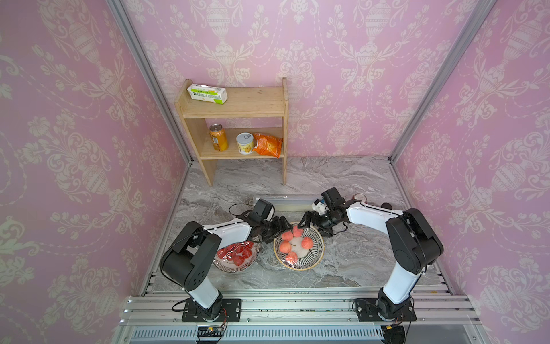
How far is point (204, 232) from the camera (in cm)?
51.5
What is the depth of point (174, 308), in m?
0.740
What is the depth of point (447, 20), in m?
0.742
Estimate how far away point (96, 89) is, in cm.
64.8
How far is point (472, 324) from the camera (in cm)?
72.7
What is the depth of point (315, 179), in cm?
113.4
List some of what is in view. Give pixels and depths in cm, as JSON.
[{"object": "striped plate of peaches", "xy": [299, 248], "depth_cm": 88.8}, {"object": "patterned plate of strawberries", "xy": [236, 258], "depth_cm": 83.7}, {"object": "orange drink can", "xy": [218, 134], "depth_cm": 88.1}, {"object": "orange chip bag", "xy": [265, 145], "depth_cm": 92.2}, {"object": "white green carton box", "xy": [211, 93], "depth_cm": 79.3}, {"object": "red soda can", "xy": [358, 196], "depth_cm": 92.8}]
